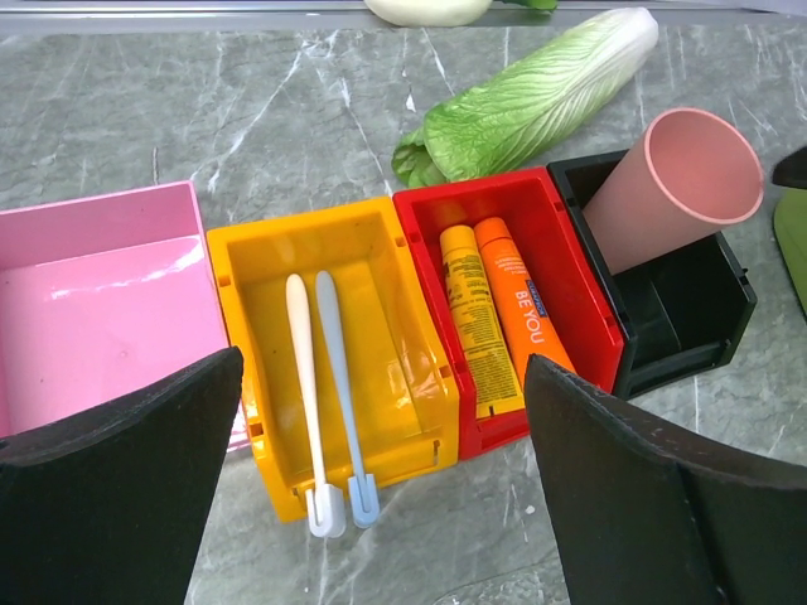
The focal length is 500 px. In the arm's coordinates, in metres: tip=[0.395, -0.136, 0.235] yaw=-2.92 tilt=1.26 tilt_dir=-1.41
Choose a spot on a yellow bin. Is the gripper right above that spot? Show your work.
Yellow bin: at (410, 271)
Where the gripper would land: (336, 437)
Gap right in the picture ≈ 0.037 m
Gap up in the picture ≈ 0.098 m
Picture right, in the arm's axes = (cos(yaw), sin(yaw)) = (cos(-2.92), sin(-2.92)) = (-0.976, -0.220)
Picture up, in the arm's axes = (-sin(yaw), cos(yaw)) = (0.220, -0.976)
Move = gap right × picture right + gap up × picture up = 0.037 × (-0.976, -0.220) + 0.098 × (0.220, -0.976) = (-0.015, -0.104) m
Goal = tip + move = (0.395, -0.136) + (-0.015, -0.104) = (0.380, -0.240) m
Length of the move = √((-0.015)² + (-0.104)²) = 0.105 m
Lined up (within 0.02 m)? 0.105 ≥ 0.02, so no
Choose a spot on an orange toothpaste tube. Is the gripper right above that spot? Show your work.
Orange toothpaste tube: at (518, 298)
Where the gripper would land: (336, 437)
Gap right in the picture ≈ 0.126 m
Gap up in the picture ≈ 0.102 m
Picture right, in the arm's axes = (cos(yaw), sin(yaw)) = (cos(-2.92), sin(-2.92)) = (-0.976, -0.220)
Picture up, in the arm's axes = (-sin(yaw), cos(yaw)) = (0.220, -0.976)
Move = gap right × picture right + gap up × picture up = 0.126 × (-0.976, -0.220) + 0.102 × (0.220, -0.976) = (-0.101, -0.127) m
Goal = tip + move = (0.395, -0.136) + (-0.101, -0.127) = (0.294, -0.263) m
Length of the move = √((-0.101)² + (-0.127)²) = 0.162 m
Lined up (within 0.02 m)? 0.162 ≥ 0.02, so no
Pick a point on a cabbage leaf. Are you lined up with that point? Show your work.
Cabbage leaf: at (542, 101)
Where the gripper would land: (336, 437)
Gap right in the picture ≈ 0.141 m
Gap up in the picture ≈ 0.252 m
Picture right, in the arm's axes = (cos(yaw), sin(yaw)) = (cos(-2.92), sin(-2.92)) = (-0.976, -0.220)
Picture up, in the arm's axes = (-sin(yaw), cos(yaw)) = (0.220, -0.976)
Move = gap right × picture right + gap up × picture up = 0.141 × (-0.976, -0.220) + 0.252 × (0.220, -0.976) = (-0.082, -0.277) m
Goal = tip + move = (0.395, -0.136) + (-0.082, -0.277) = (0.313, -0.413) m
Length of the move = √((-0.082)² + (-0.277)²) = 0.289 m
Lined up (within 0.02 m)? 0.289 ≥ 0.02, so no
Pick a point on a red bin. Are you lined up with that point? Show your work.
Red bin: at (586, 290)
Where the gripper would land: (336, 437)
Gap right in the picture ≈ 0.161 m
Gap up in the picture ≈ 0.096 m
Picture right, in the arm's axes = (cos(yaw), sin(yaw)) = (cos(-2.92), sin(-2.92)) = (-0.976, -0.220)
Picture up, in the arm's axes = (-sin(yaw), cos(yaw)) = (0.220, -0.976)
Move = gap right × picture right + gap up × picture up = 0.161 × (-0.976, -0.220) + 0.096 × (0.220, -0.976) = (-0.136, -0.129) m
Goal = tip + move = (0.395, -0.136) + (-0.136, -0.129) = (0.259, -0.265) m
Length of the move = √((-0.136)² + (-0.129)²) = 0.187 m
Lined up (within 0.02 m)? 0.187 ≥ 0.02, so no
